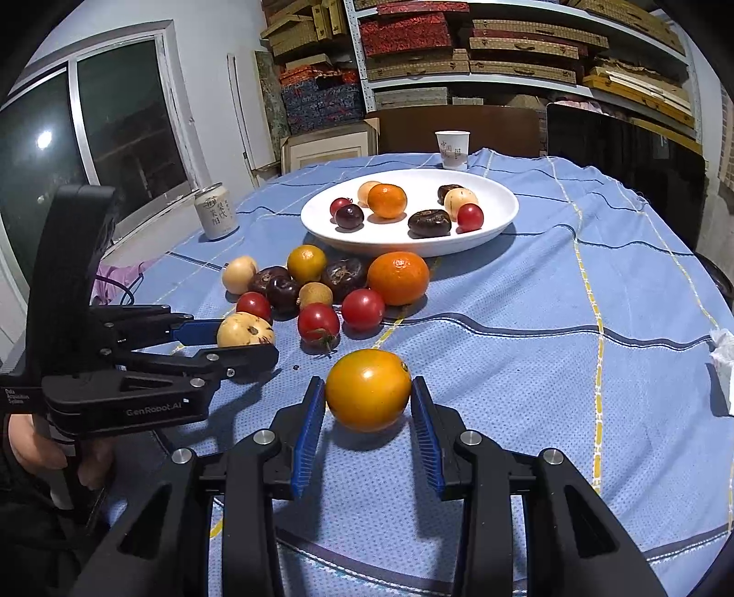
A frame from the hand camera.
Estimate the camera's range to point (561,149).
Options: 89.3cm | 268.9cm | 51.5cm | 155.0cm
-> 89.3cm
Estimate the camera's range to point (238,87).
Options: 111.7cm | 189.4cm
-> 111.7cm
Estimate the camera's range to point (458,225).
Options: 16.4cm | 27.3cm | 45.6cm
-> 27.3cm
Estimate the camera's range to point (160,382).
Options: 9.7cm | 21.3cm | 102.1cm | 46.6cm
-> 9.7cm
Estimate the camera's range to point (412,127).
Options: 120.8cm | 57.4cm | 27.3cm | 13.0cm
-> 120.8cm
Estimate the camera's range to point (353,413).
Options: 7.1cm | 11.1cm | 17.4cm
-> 11.1cm
